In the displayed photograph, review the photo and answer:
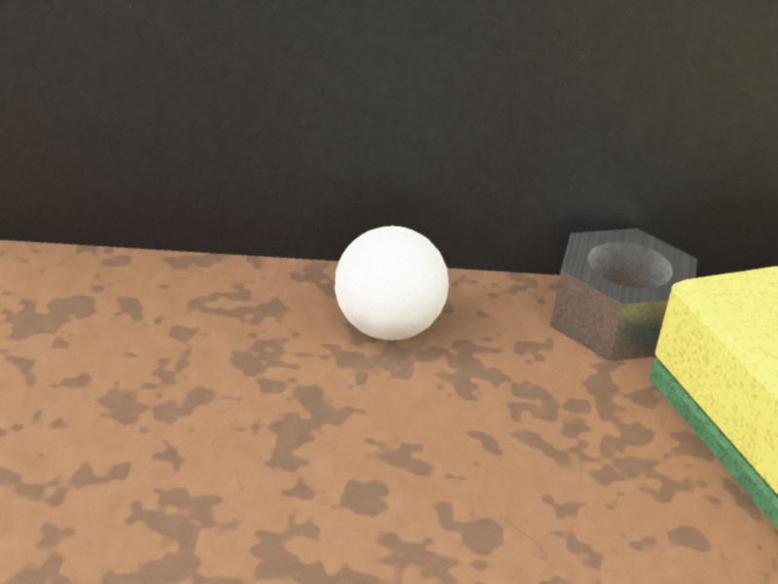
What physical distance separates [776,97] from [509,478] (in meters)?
0.12

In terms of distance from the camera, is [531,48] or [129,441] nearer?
[129,441]

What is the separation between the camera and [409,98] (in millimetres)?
304

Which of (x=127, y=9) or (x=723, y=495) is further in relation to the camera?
(x=127, y=9)

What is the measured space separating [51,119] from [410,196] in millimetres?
91

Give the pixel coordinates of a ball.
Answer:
(391, 283)

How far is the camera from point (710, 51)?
0.30 meters

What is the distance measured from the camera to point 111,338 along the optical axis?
293 mm

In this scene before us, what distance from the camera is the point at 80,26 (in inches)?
11.49

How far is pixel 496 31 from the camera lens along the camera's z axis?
0.29m

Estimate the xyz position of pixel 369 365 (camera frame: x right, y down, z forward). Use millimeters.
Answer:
(-5, 17, 293)

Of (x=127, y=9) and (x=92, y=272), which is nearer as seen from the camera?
(x=127, y=9)

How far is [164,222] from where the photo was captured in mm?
322

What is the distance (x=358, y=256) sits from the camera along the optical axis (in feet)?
0.95

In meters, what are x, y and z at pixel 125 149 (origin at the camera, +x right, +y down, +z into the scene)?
(-0.065, -0.035, 0.310)

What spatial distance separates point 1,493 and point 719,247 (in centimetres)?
19.0

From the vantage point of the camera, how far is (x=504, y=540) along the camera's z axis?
24.9 centimetres
